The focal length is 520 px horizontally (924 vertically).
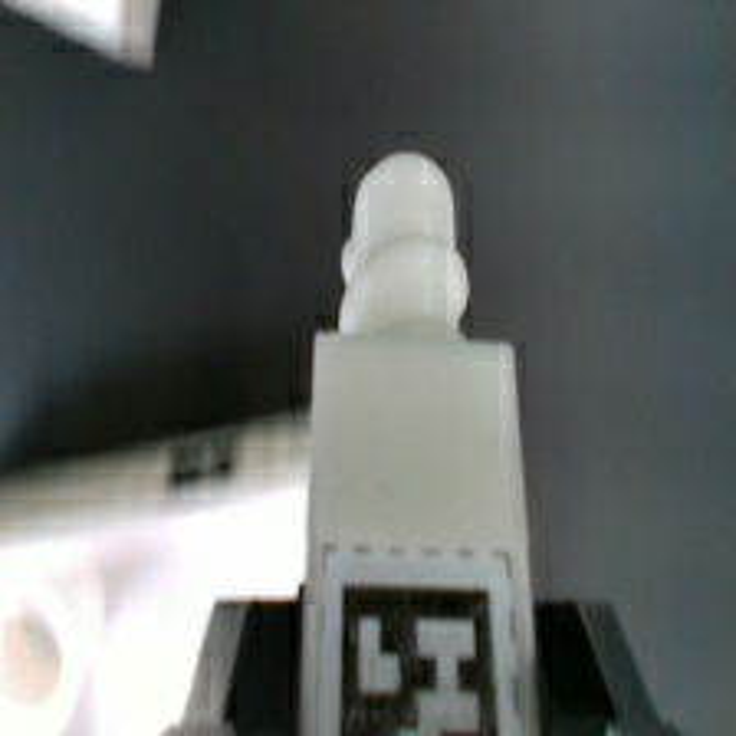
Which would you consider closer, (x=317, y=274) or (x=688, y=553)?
(x=317, y=274)

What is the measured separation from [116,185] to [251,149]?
0.04m

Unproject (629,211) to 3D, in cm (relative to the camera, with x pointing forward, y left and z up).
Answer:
(20.1, -9.9, 3.3)

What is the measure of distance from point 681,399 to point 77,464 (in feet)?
0.78

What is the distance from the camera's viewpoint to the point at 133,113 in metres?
0.17

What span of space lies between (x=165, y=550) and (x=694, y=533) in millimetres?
223

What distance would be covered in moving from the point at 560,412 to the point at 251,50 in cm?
14.1

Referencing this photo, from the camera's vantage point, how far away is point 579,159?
0.19 m

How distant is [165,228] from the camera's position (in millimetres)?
178

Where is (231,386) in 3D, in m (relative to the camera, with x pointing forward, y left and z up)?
(0.189, 0.052, -0.005)

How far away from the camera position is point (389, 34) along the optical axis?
0.584 feet

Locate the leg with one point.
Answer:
(418, 379)

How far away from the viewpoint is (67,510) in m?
0.18

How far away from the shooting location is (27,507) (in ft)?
0.60

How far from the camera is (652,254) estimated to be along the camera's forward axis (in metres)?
0.21

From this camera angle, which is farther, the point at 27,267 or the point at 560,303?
the point at 560,303

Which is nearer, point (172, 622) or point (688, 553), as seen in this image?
point (172, 622)

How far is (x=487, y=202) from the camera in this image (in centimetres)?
19.1
